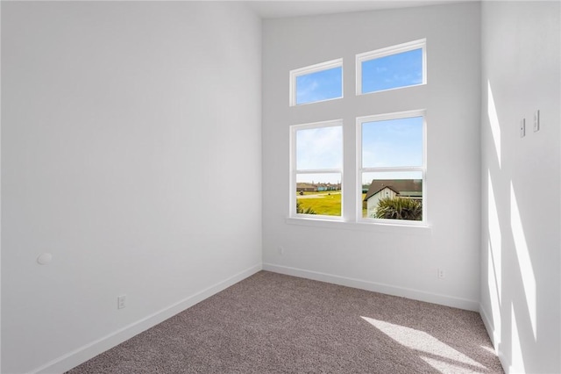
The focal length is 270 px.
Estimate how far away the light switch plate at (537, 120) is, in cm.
136.3
